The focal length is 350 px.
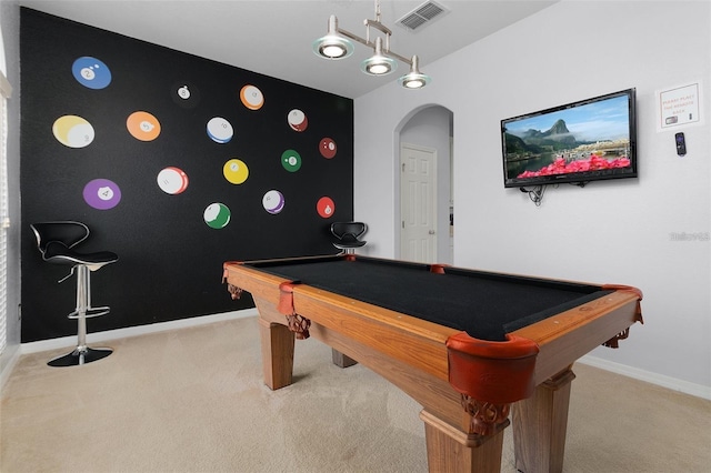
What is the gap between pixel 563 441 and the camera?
1484mm

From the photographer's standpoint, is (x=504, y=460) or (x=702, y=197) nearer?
(x=504, y=460)

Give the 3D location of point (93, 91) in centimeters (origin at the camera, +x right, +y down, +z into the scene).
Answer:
(-244, -135, 326)

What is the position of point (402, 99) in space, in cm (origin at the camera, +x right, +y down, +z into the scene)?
(59, -172, 437)

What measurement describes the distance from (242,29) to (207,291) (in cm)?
270

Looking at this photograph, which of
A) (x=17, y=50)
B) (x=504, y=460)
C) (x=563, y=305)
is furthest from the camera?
(x=17, y=50)

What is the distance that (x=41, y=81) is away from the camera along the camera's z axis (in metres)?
3.04

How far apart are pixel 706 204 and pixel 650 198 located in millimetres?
282

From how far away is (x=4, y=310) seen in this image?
2475 mm

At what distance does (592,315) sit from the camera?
115 cm

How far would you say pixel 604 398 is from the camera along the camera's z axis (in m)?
2.21

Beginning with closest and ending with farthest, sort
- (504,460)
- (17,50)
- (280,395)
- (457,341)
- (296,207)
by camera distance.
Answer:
(457,341)
(504,460)
(280,395)
(17,50)
(296,207)

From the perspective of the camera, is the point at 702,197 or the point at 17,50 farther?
the point at 17,50

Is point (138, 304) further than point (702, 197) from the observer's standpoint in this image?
Yes

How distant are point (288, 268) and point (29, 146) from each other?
100 inches

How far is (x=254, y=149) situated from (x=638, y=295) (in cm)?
386

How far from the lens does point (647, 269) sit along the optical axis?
2459mm

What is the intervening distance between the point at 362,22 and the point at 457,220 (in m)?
2.11

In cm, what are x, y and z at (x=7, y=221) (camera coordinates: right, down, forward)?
(-247, -11, 248)

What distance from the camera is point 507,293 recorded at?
1.60m

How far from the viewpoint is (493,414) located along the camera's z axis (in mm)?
882

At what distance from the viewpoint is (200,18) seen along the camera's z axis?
310 centimetres

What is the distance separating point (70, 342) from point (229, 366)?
167 cm
